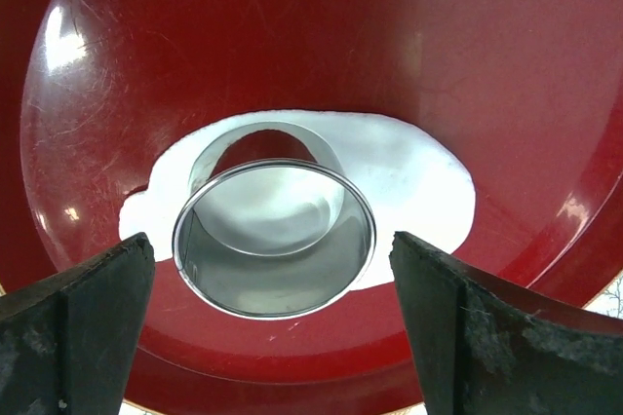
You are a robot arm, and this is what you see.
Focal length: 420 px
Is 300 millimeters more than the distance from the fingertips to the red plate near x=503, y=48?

yes

